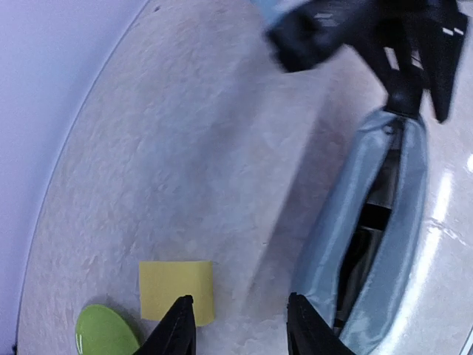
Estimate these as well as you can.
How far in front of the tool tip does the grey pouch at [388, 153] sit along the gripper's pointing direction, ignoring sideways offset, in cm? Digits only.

9.1

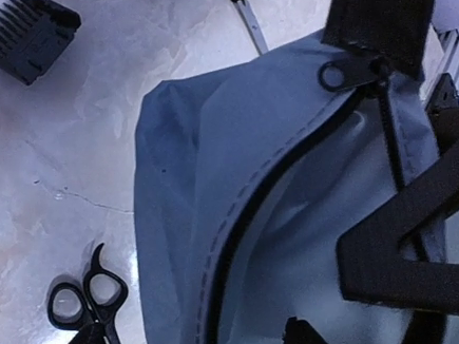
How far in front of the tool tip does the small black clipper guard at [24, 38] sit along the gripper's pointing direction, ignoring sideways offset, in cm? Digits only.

14.5

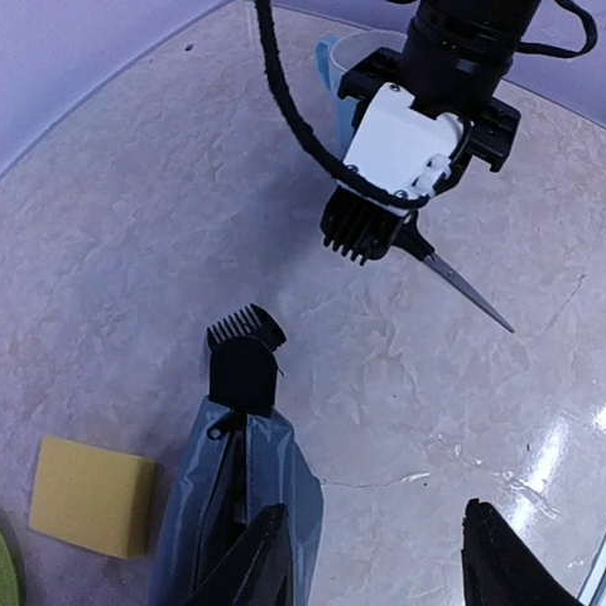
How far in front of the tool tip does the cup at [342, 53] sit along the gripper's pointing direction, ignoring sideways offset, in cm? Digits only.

31.3

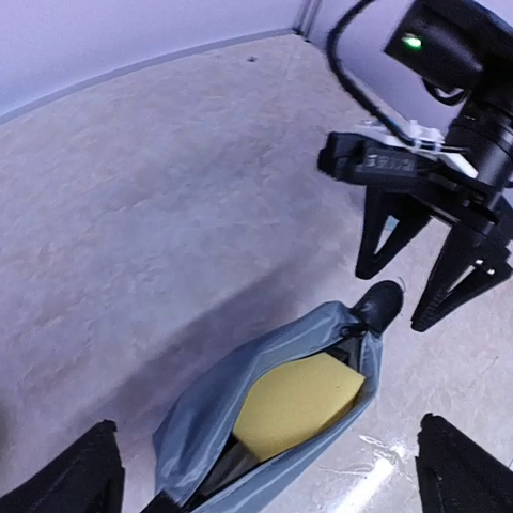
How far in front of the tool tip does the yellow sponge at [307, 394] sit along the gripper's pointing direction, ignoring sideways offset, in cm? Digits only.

10.5

